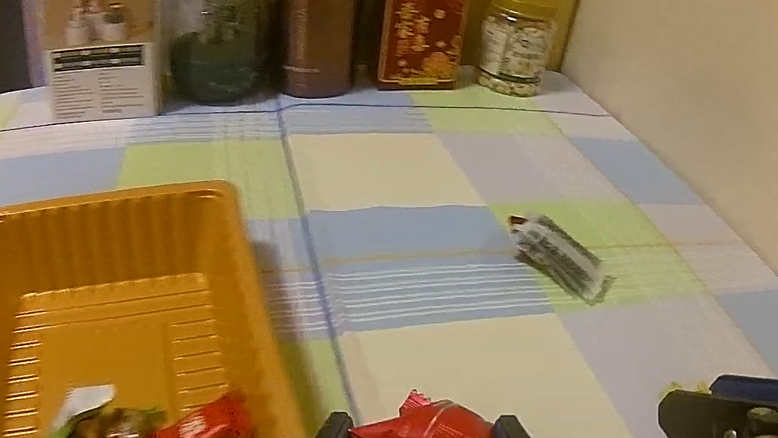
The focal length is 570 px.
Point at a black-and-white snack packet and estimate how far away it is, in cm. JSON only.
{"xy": [560, 257], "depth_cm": 45.1}
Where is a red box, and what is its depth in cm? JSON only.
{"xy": [422, 29], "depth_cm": 66.3}
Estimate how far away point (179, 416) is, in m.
0.317
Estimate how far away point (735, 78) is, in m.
0.555
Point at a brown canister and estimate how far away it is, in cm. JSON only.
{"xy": [319, 18], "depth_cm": 60.8}
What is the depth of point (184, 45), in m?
0.577
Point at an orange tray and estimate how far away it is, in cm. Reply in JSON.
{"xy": [81, 217], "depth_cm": 35.4}
